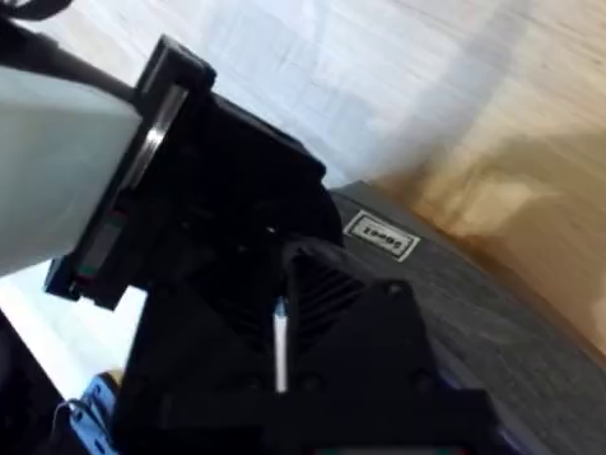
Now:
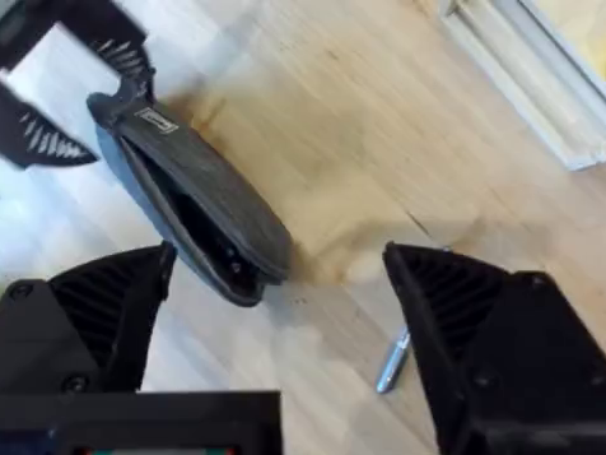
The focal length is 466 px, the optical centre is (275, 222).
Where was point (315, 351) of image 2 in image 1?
out of view
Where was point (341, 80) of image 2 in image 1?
out of view
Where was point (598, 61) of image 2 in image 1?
out of view
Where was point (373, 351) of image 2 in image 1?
out of view
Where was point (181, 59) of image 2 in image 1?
[397, 110]
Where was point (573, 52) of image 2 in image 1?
out of view
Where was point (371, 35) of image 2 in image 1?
out of view
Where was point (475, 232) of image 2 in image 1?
out of view
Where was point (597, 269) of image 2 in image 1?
out of view
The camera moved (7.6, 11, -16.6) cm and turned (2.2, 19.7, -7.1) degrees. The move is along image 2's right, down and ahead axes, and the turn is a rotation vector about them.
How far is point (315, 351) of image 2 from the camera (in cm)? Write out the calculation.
In image 1: out of view, so can't triangulate
Depth by eye ≈ 43.7 cm
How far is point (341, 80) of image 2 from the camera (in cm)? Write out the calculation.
In image 1: out of view, so can't triangulate
Depth by eye ≈ 44.2 cm
